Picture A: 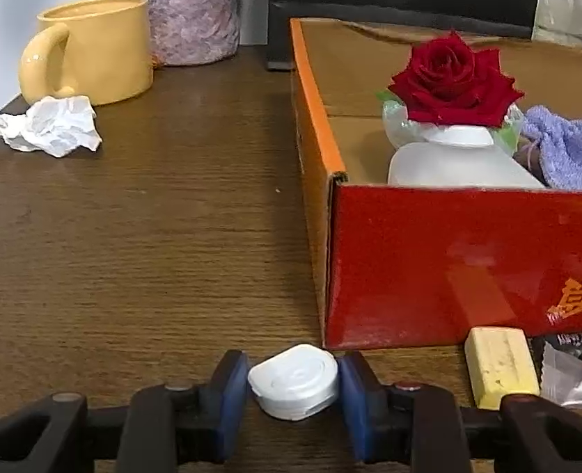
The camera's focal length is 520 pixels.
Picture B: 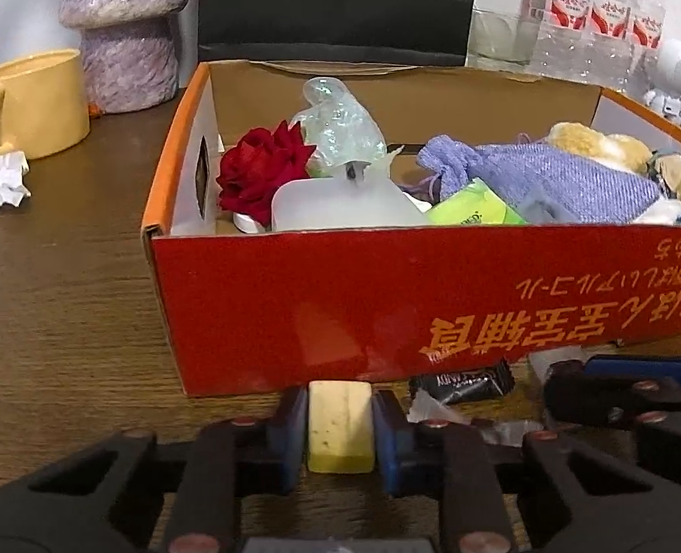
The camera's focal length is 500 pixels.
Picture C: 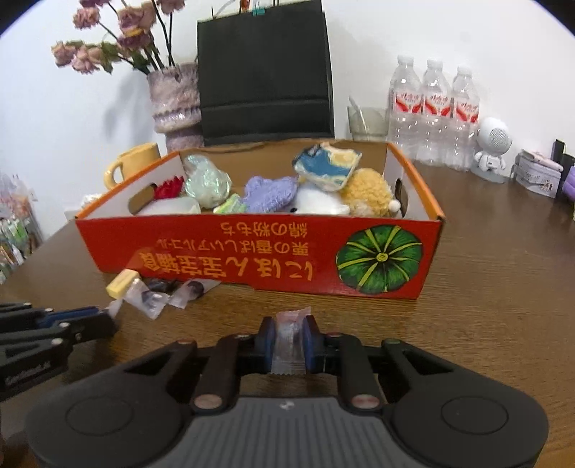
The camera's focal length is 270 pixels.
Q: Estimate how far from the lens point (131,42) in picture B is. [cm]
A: Roughly 40.8 centimetres.
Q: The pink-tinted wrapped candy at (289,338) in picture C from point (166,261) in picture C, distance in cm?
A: approx 14.7 centimetres
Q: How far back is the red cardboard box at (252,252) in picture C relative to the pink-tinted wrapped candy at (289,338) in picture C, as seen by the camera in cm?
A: Around 7.3 centimetres deeper.
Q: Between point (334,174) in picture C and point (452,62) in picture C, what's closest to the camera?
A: Should be point (334,174) in picture C.
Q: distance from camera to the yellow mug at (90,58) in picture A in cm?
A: Close to 36.9 centimetres.
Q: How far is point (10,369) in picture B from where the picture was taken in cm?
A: Approximately 17.7 centimetres.
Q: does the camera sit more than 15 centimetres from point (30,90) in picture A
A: Yep
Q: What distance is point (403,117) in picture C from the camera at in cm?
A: 43.1 centimetres.
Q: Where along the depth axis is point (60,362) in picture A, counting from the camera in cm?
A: Close to 18.1 centimetres.
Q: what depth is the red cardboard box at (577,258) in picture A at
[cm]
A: 16.5 centimetres from the camera.
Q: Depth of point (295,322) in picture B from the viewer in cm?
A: Point (295,322) in picture B sits about 15.7 centimetres away.
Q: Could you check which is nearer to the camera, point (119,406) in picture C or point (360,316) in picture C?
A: Should be point (119,406) in picture C.
